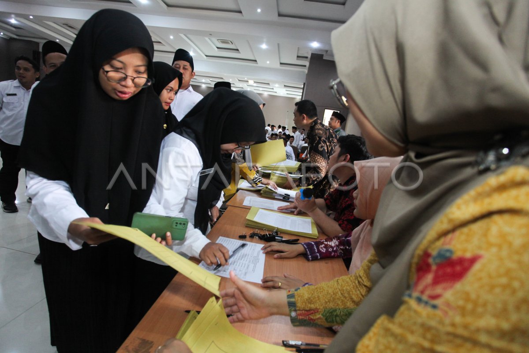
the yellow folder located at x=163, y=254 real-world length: 31cm
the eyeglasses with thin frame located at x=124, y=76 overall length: 14cm
